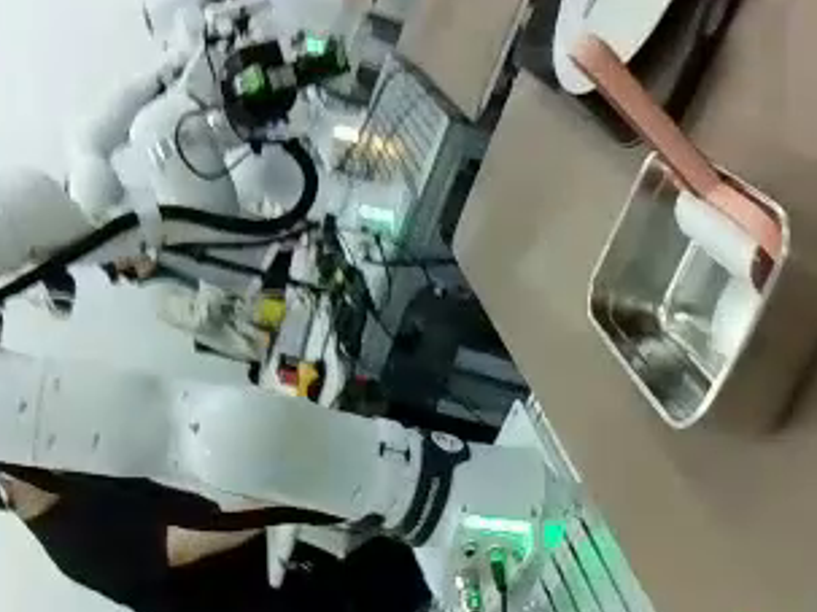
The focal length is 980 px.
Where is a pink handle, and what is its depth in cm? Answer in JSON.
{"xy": [594, 52], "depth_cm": 46.5}
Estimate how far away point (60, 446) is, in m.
0.900
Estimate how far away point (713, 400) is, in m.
0.473
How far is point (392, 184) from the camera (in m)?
2.246
